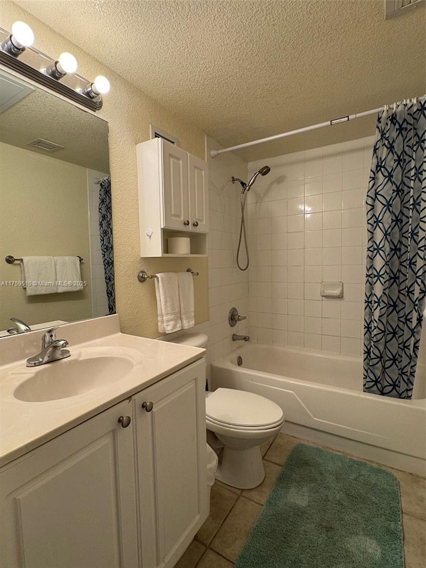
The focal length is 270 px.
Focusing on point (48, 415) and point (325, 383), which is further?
point (325, 383)

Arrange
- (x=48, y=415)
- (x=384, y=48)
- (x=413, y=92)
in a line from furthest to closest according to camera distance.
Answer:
1. (x=413, y=92)
2. (x=384, y=48)
3. (x=48, y=415)

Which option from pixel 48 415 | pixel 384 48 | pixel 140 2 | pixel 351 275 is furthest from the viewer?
pixel 351 275

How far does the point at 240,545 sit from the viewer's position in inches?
47.3

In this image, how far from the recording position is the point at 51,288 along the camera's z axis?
118cm

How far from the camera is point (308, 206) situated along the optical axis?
246 cm

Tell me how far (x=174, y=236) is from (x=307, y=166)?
148 cm

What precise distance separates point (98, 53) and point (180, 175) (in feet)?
2.12

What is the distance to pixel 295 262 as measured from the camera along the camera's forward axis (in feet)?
8.39

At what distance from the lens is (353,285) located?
2.33 metres

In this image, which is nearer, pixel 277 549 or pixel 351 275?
pixel 277 549

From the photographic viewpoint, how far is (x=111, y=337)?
140 cm

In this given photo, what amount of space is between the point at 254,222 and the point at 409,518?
2307 millimetres

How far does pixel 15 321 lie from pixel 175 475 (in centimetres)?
83

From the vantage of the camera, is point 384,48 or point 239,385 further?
point 239,385

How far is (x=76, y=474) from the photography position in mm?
669

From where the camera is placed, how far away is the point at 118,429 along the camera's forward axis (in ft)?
2.54

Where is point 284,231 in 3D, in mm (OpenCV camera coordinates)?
(676, -497, 2588)

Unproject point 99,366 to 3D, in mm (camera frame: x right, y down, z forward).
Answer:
(-466, 339, 1124)

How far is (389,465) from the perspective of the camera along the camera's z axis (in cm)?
165

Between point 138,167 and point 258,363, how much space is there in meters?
1.98

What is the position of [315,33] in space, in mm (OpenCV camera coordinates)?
(454, -1113, 1218)

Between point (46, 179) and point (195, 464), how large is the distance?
4.29ft
